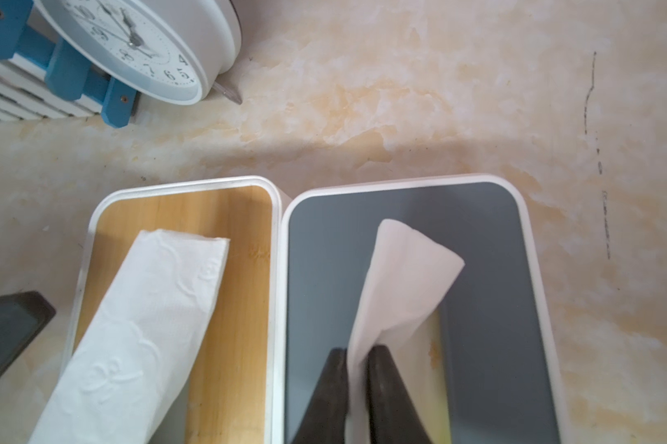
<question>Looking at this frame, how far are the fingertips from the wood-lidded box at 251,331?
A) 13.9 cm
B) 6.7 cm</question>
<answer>B</answer>
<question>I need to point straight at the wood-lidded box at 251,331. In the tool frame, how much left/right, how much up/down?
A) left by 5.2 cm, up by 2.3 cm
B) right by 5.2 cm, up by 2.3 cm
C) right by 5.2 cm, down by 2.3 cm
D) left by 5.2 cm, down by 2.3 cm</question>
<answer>D</answer>
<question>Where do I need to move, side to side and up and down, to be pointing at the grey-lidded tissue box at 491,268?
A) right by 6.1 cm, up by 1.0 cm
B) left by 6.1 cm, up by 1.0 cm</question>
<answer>A</answer>
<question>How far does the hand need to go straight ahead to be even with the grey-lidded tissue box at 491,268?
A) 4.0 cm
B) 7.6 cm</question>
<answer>A</answer>
